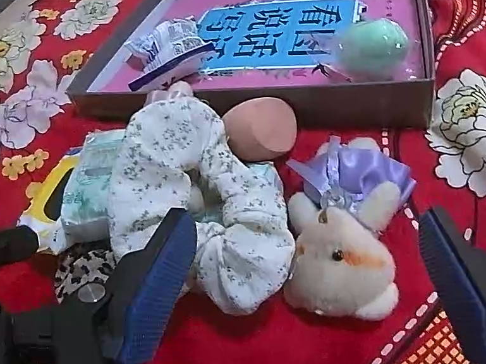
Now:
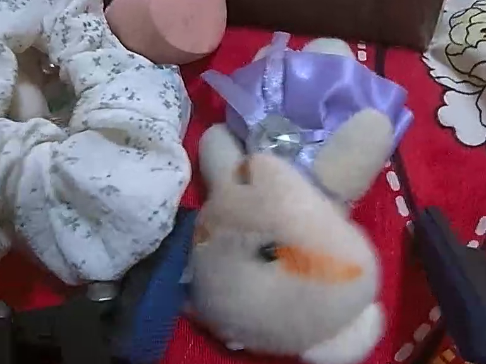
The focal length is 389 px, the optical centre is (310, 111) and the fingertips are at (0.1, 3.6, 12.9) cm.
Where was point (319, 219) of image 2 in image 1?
[363, 239]
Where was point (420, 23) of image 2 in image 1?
[422, 111]
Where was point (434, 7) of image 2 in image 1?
[428, 101]
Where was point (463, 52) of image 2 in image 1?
[450, 127]
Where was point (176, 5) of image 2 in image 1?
[267, 124]
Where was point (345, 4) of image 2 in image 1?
[370, 107]
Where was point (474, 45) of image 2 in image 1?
[456, 122]
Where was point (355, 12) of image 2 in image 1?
[377, 112]
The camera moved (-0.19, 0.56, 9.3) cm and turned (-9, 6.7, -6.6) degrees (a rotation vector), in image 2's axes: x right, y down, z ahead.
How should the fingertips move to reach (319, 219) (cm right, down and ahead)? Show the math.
In image 1: (363, 239)
Lens distortion: too large to triangulate
Estimated depth ≈ 8.8 cm
Right of the camera = (x - centre x) * depth / focal length = (319 - 310) * 8.8 / 389 = 0.2 cm
Down from the camera = (y - centre y) * depth / focal length = (219 - 111) * 8.8 / 389 = 2.4 cm
Offset = (right, down, depth) - fingertips = (0.2, 2.4, 8.8) - (0.1, 3.6, 12.9) = (0.1, -1.2, -4.1) cm
Would the fingertips close on that exact spot? no
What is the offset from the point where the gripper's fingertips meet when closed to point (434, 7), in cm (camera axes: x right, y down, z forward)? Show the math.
In image 1: (428, 101)
Lens distortion: noticeable, but triangulation still works here
Without the rotation = (428, 101) rotated by (9, -6.7, 6.6) degrees = (385, 51)
Shift in x = 385 - 434 = -49 px
Pixels from centre = 385 - 310 = 75 px
Depth = (focal length * move right - pixels from centre * move ahead) / shift = (389 * (-0.19) - 75 * 9.3) / (-49) = (-73.91 - 697.5) / (-49) = -771.41 / (-49) = 15.7 cm
Right of the camera ≈ 5.4 cm
Down from the camera ≈ -4.5 cm
Offset = (right, down, depth) - fingertips = (5.4, -4.5, 15.7) - (0.1, 3.6, 12.9) = (5.3, -8.1, 2.8) cm
Would the fingertips close on that exact spot? no
